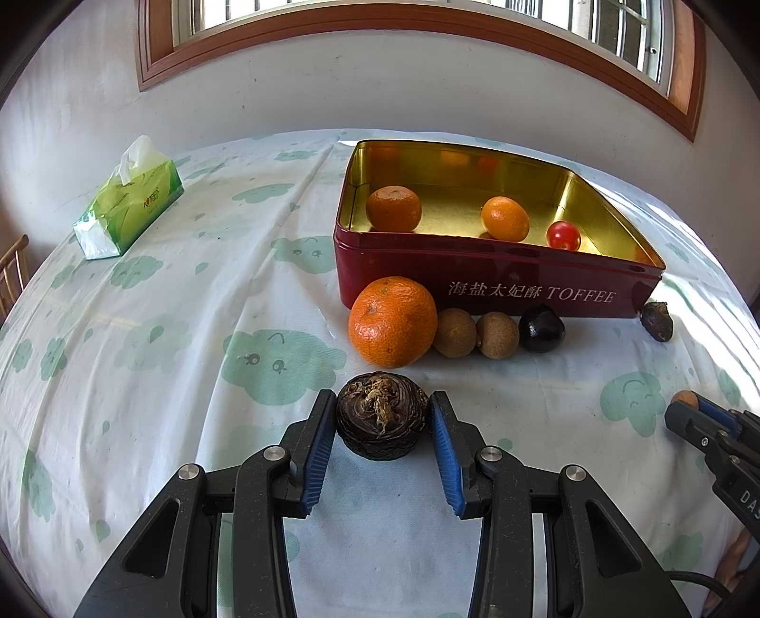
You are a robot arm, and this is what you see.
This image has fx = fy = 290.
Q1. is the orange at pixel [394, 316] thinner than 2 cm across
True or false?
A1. False

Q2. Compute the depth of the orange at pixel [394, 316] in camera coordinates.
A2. ~12.0 cm

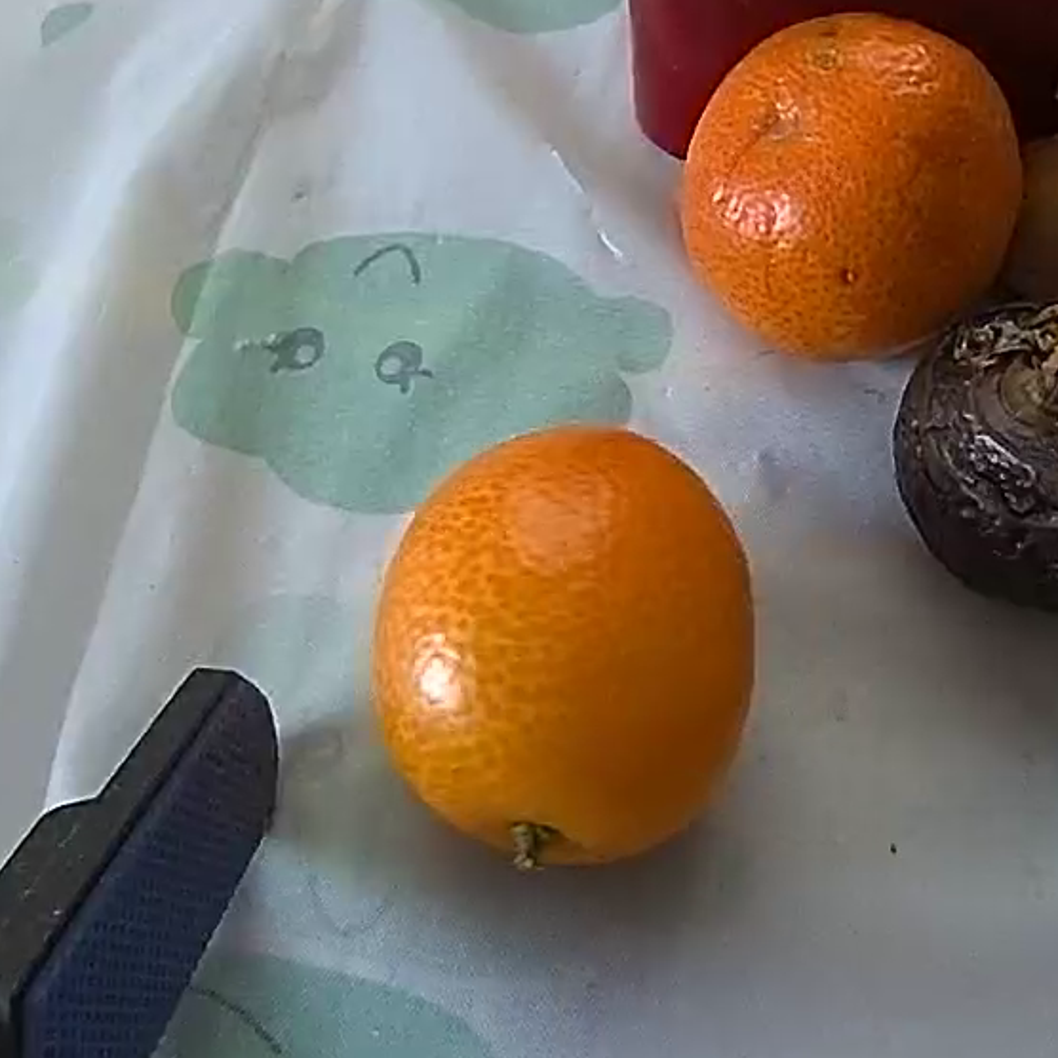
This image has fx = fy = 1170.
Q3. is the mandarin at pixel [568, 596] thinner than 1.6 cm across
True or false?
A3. False

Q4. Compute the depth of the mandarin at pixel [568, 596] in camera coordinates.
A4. ~9.2 cm

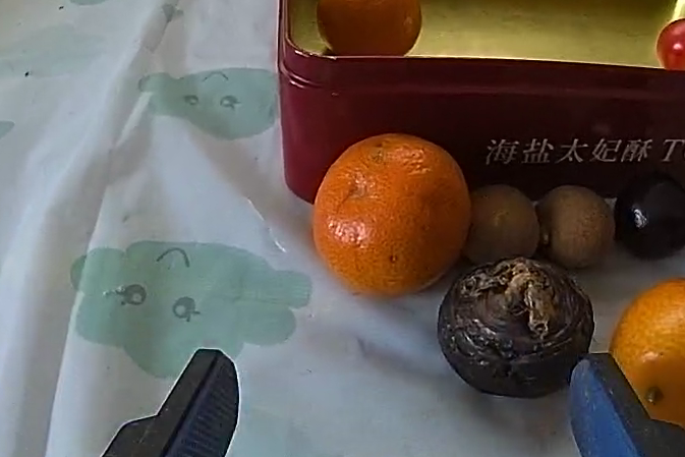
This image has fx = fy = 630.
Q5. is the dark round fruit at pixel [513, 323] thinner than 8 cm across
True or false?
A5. True

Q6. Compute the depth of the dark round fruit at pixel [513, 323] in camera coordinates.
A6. ~13.8 cm

